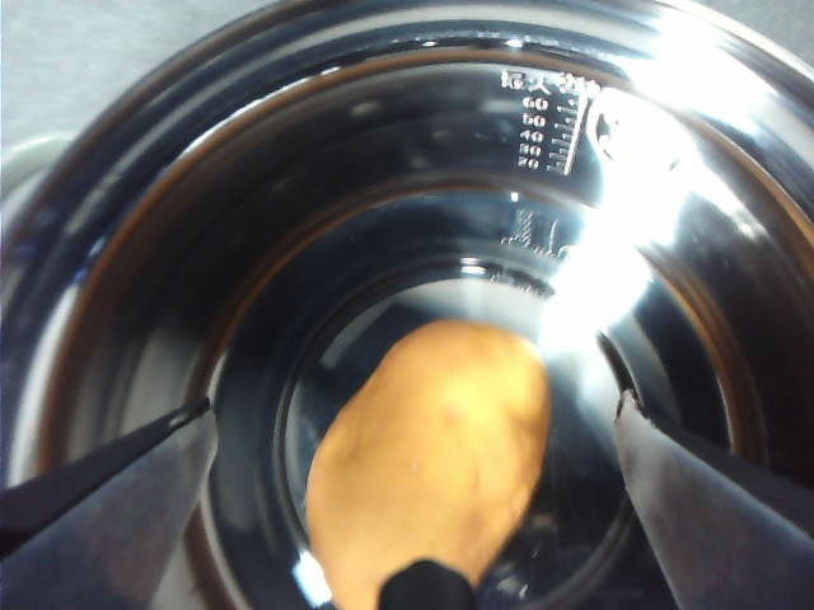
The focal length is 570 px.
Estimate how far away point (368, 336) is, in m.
0.219
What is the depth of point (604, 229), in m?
0.188
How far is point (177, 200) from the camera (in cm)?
16.4
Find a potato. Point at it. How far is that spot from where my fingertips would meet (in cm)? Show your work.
Where the fingertips would meet: at (416, 413), depth ≈ 13.4 cm
Potato: at (433, 445), depth ≈ 14.5 cm
Forward = object depth - fingertip depth = 14.5 - 13.4 = 1.1 cm
Right of the fingertips ≈ 0.4 cm
Down from the fingertips ≈ 1.0 cm
Distance = √(forward² + right² + down²) = √(1.1² + 0.4² + 1.0²) = 1.5 cm
